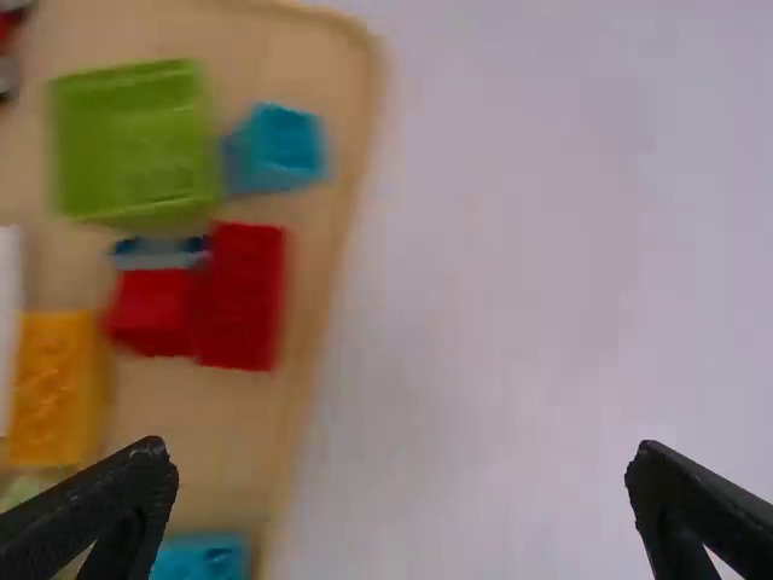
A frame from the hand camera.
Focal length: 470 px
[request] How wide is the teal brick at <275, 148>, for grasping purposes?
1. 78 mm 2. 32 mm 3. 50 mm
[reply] 3.
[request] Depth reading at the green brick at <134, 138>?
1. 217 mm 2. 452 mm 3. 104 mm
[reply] 1.
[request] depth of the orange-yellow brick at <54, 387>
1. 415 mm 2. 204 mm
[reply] 2.
